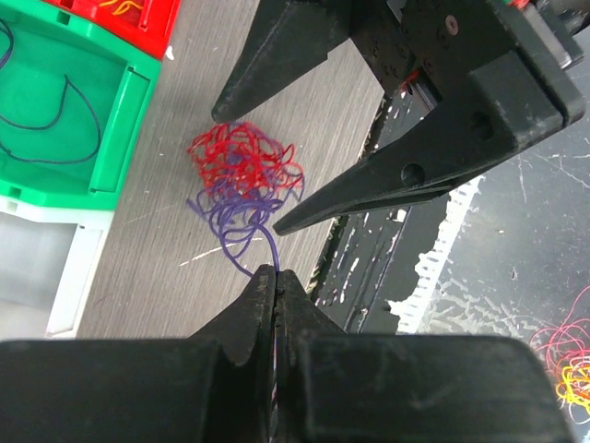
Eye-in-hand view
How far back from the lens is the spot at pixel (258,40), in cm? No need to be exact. Its depth is about 16 cm.
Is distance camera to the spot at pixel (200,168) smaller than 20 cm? No.
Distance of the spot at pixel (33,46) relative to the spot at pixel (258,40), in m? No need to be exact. approx 0.24 m
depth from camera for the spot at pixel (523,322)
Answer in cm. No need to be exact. The camera is 49 cm from the spot at pixel (523,322).
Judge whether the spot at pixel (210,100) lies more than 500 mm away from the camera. No.
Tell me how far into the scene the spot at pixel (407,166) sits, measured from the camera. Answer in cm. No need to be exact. 13 cm.
